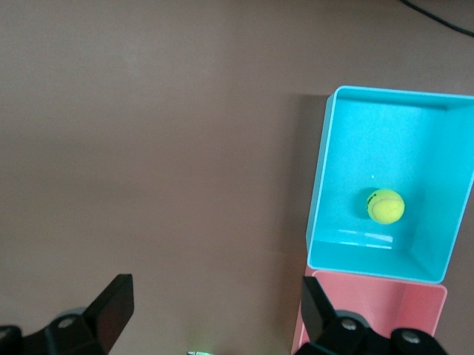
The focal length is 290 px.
Query: Describe the move, relative to the hand, that would put the fingertips at the light-blue bin at x=320, y=178. Answer in a sentence. Write "missing" for anything that's not in the picture.
Result: Getting the fingertips onto the light-blue bin at x=320, y=178 requires moving 6.2 inches right, 0.8 inches up and 13.7 inches forward.
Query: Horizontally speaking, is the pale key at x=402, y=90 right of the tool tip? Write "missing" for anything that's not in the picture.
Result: missing
